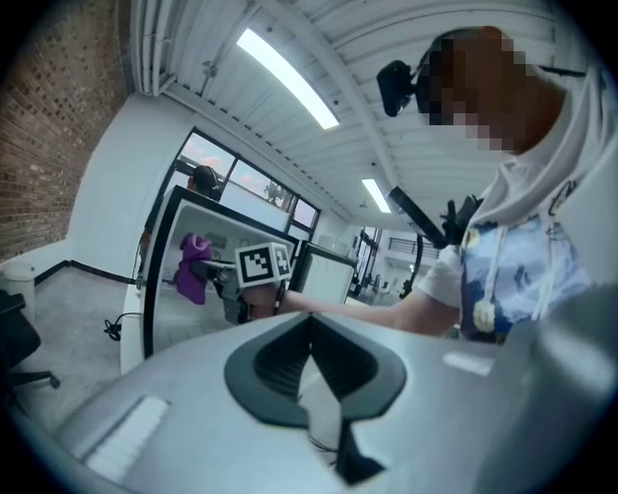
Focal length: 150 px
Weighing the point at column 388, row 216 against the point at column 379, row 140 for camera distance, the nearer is the point at column 379, row 140.
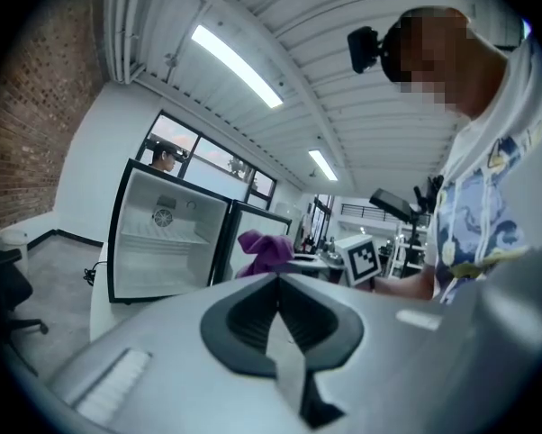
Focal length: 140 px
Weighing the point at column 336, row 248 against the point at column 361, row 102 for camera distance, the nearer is the point at column 336, row 248.
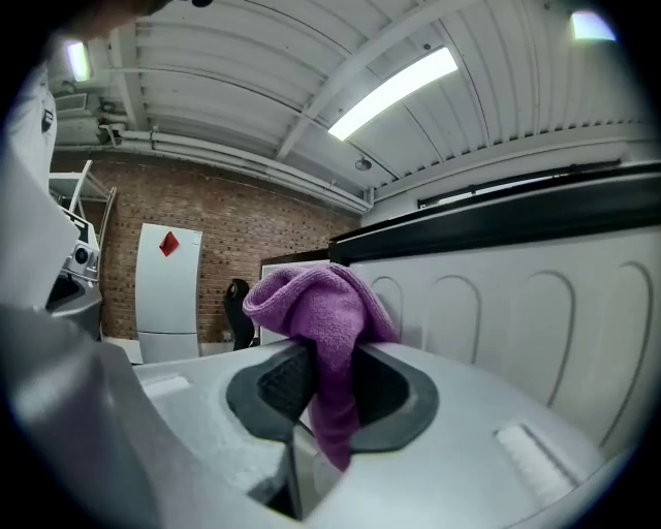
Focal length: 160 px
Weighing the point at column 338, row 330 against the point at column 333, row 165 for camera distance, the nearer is the point at column 338, row 330.
